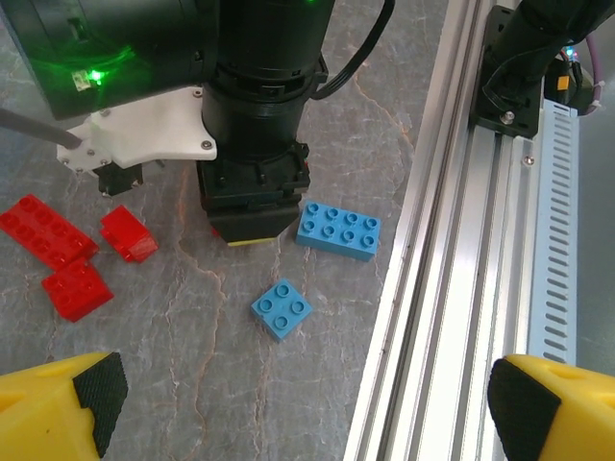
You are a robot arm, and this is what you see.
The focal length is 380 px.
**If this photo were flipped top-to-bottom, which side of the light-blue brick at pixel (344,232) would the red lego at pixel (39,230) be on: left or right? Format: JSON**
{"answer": "left"}

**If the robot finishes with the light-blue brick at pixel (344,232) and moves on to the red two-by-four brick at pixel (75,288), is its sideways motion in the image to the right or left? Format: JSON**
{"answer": "left"}

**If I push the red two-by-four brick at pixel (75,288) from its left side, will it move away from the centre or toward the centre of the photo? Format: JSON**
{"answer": "toward the centre"}

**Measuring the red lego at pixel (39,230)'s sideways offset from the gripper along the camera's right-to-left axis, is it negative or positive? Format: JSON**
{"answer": "positive"}

